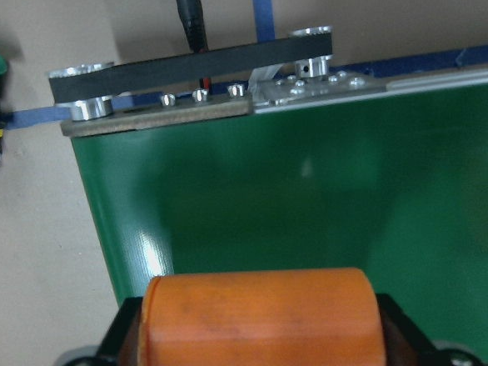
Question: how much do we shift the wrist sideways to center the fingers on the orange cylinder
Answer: 0.010 m to the right

